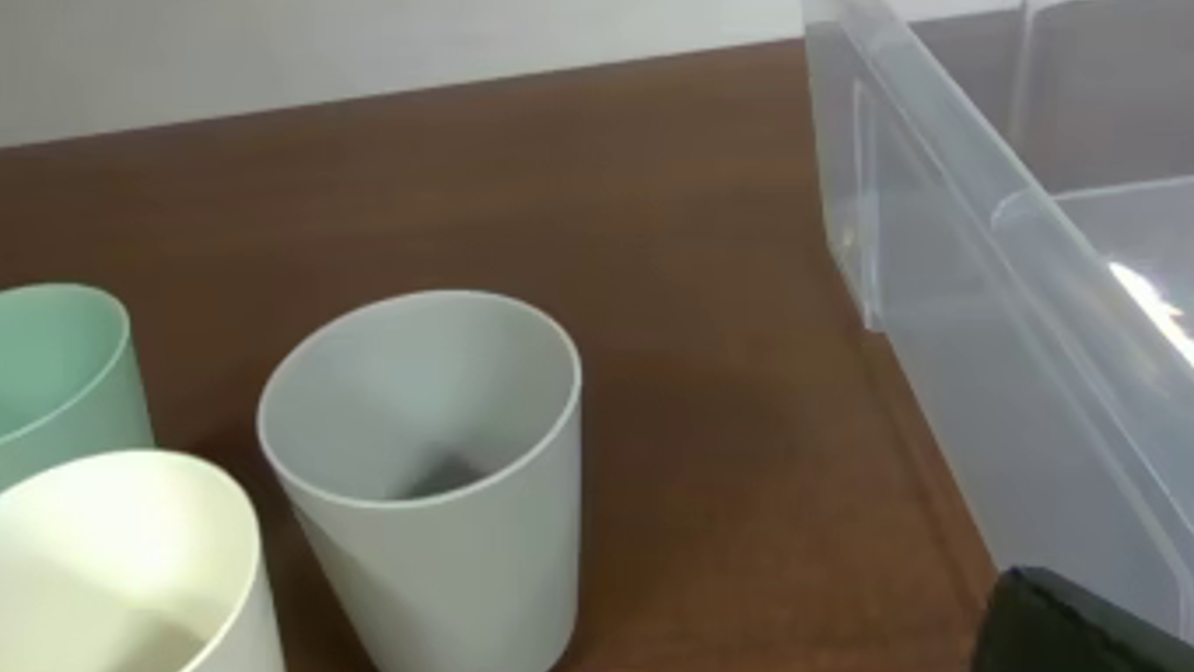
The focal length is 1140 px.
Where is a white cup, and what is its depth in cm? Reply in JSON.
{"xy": [421, 400], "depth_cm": 31.0}
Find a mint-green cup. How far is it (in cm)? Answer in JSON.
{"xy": [1, 393], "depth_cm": 34.6}
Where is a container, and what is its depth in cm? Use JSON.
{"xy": [1185, 22], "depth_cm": 39.5}
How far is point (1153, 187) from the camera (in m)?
0.423
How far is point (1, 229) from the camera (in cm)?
58.1
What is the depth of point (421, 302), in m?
0.298
